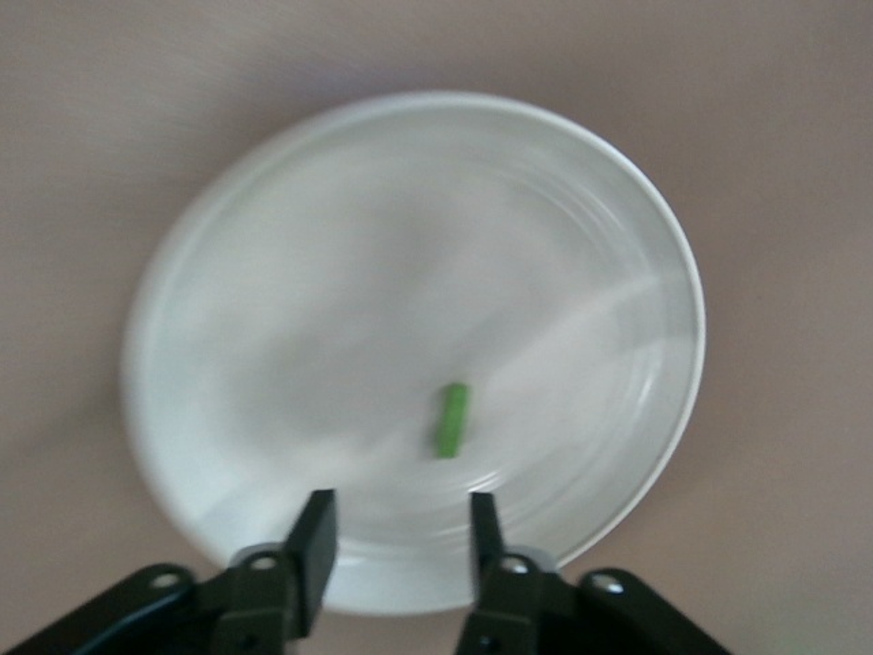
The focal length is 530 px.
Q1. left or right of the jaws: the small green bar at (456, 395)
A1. From what I can see, right.

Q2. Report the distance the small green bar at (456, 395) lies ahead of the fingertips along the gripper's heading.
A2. 1.9 in forward.

